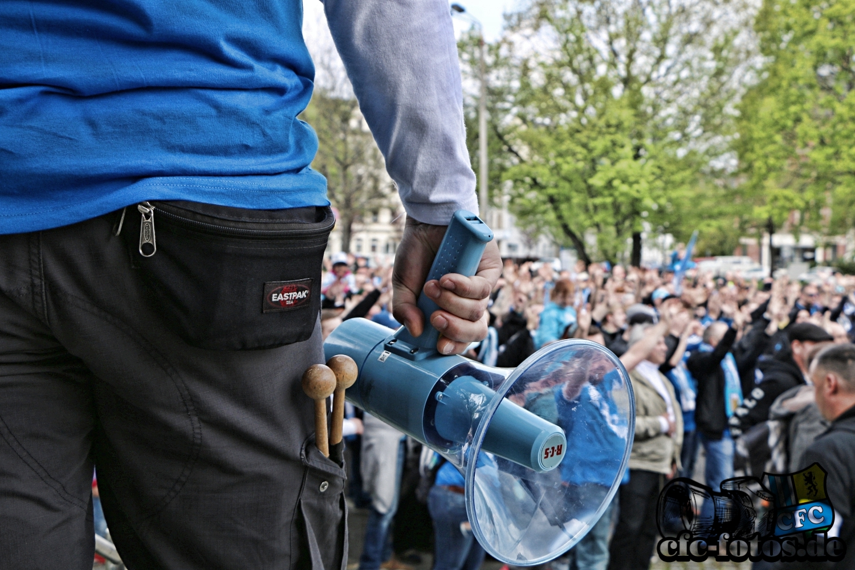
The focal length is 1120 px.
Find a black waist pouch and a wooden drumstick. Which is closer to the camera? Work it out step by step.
Black waist pouch: pixel (231, 271), depth ≈ 112.3 cm
Wooden drumstick: pixel (341, 385), depth ≈ 125.6 cm
Compare the depths: 112.3 < 125.6
Closer to the camera: black waist pouch
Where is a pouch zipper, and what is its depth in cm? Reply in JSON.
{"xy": [219, 229], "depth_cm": 111.4}
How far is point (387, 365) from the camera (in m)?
1.393
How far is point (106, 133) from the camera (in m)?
1.113
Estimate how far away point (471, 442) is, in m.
1.289
